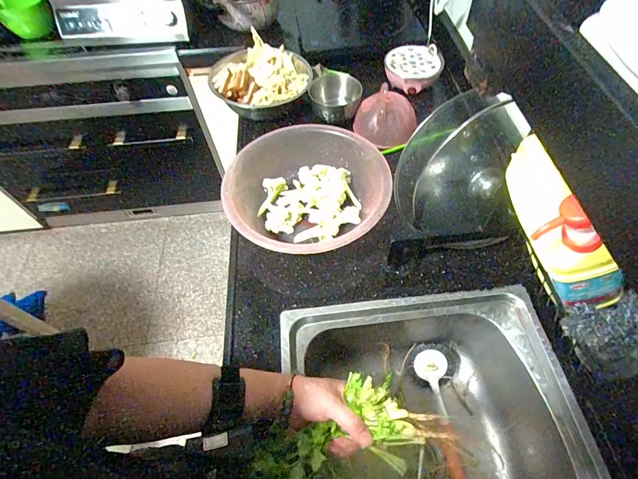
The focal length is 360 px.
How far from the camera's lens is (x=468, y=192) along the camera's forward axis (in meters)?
0.563

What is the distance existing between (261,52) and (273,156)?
0.428 meters

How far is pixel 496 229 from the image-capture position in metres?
0.577

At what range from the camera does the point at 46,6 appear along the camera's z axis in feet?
3.675

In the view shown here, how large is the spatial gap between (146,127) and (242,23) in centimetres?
50.4

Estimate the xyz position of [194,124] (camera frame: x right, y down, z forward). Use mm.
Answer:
(-452, -421, 1339)

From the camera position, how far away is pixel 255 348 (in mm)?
586

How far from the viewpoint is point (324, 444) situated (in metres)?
0.410

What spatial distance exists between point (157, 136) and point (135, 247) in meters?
0.604

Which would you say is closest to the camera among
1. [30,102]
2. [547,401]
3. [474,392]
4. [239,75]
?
[547,401]

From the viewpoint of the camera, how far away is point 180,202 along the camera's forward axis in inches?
67.74

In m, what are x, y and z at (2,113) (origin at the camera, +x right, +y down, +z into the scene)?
(-1.054, -0.421, 1.258)

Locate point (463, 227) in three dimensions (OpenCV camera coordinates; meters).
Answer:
(0.242, -0.020, 0.584)

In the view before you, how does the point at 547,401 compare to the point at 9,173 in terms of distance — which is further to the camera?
the point at 9,173

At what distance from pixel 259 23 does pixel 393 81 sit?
511 millimetres

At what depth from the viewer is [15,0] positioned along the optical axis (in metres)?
1.131

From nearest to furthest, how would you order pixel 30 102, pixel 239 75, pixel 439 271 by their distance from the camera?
pixel 439 271
pixel 239 75
pixel 30 102

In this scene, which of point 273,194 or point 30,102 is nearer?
point 273,194

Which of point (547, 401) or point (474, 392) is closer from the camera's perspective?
point (547, 401)

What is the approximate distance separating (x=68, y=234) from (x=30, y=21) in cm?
90.6

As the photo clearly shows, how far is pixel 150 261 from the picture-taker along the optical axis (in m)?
1.656

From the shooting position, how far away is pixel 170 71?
1.163m

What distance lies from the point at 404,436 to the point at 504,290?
341 millimetres
